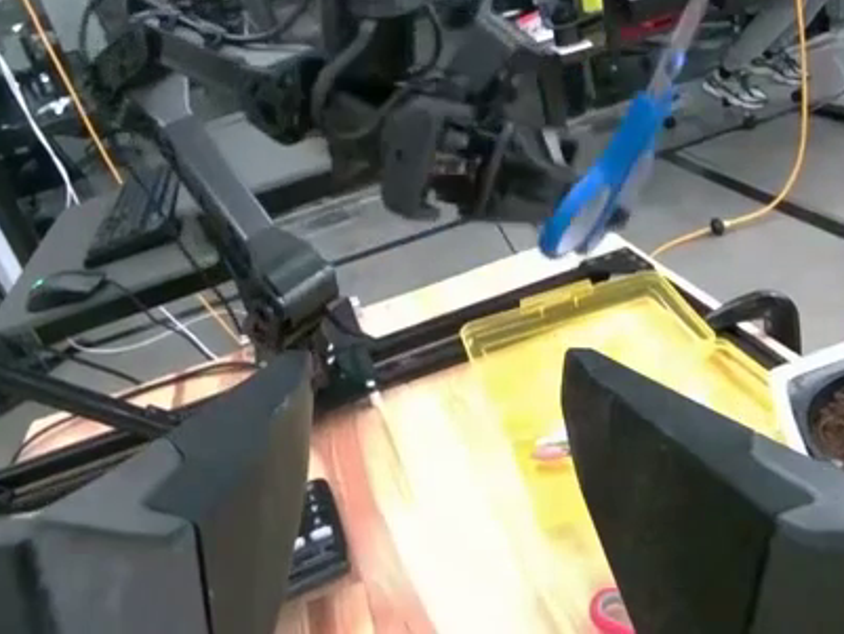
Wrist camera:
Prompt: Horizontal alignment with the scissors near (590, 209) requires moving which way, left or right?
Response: Right

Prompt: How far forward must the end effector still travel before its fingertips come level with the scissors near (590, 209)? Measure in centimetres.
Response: ~24.2 centimeters

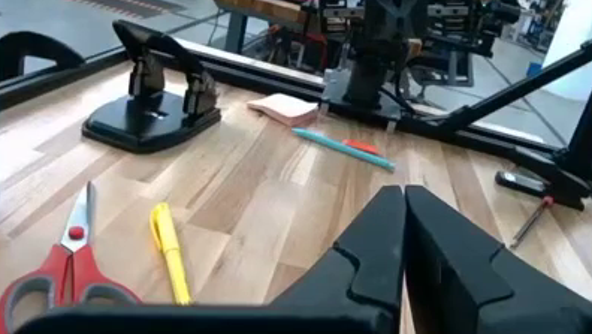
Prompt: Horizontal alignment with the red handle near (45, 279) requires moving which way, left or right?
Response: Left

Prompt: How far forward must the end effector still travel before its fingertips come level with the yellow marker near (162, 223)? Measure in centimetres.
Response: ~23.4 centimeters

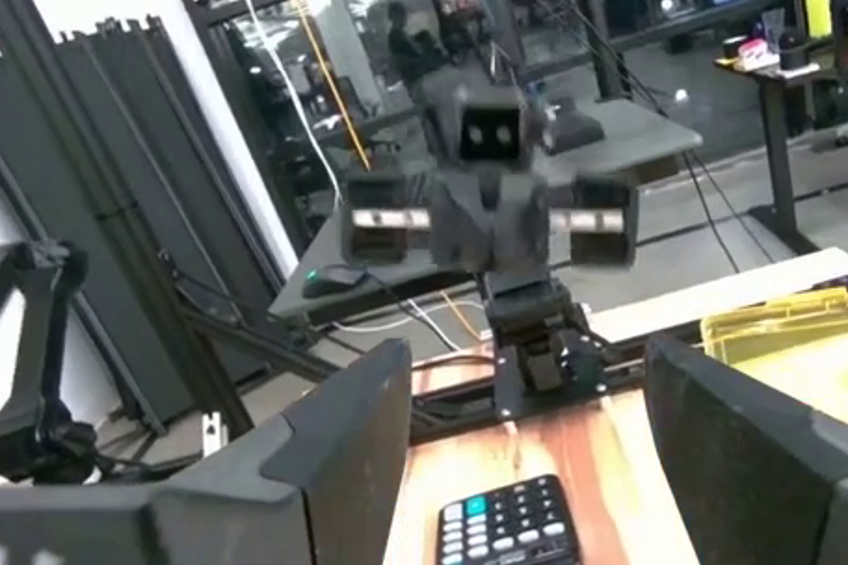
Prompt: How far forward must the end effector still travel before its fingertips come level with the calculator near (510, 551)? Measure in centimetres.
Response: ~26.6 centimeters

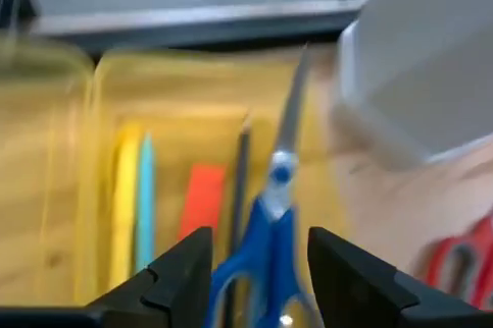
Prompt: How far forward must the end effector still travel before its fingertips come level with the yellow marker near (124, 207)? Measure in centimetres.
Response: ~6.4 centimeters

